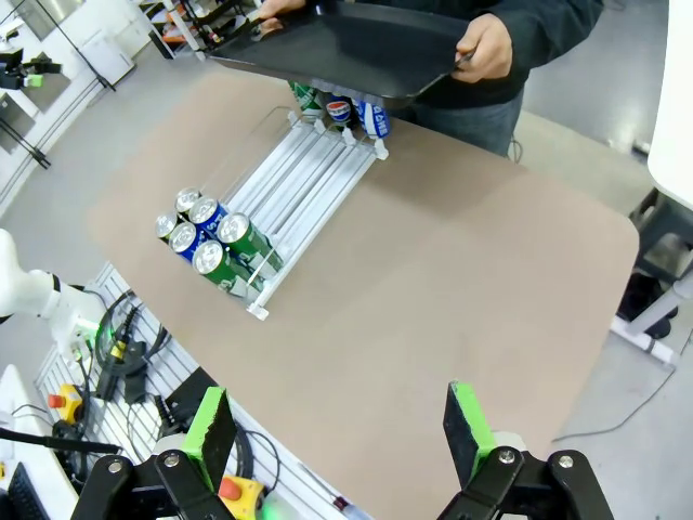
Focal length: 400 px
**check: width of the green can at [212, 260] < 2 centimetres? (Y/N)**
N

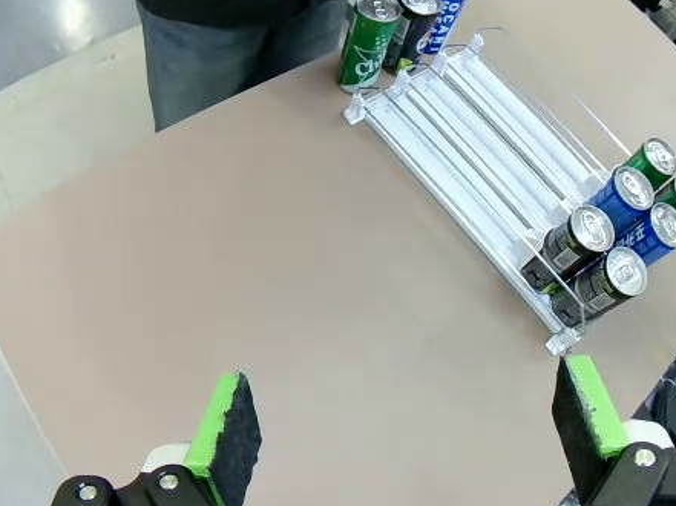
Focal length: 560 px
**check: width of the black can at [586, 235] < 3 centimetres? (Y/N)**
N

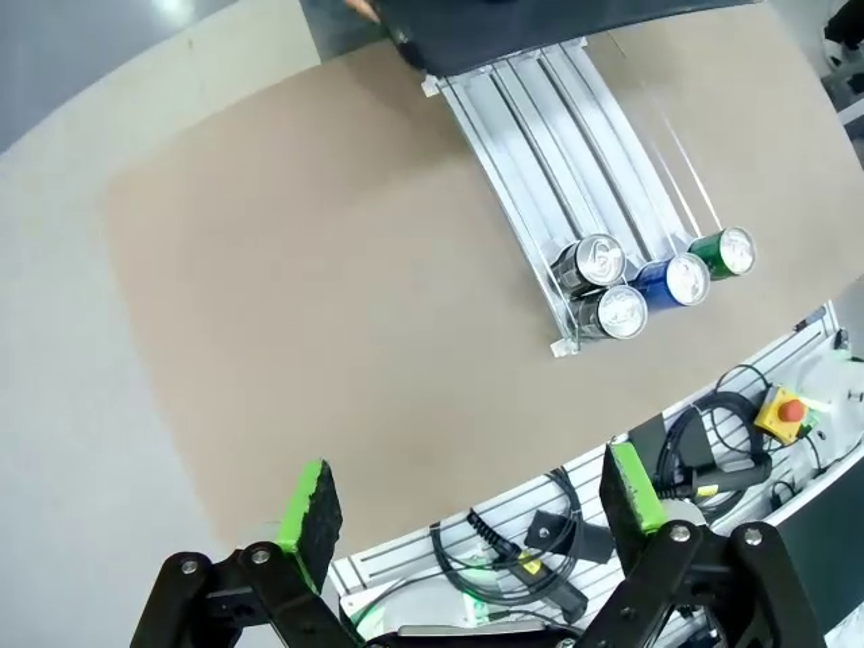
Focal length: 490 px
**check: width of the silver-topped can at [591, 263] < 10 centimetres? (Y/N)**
Y

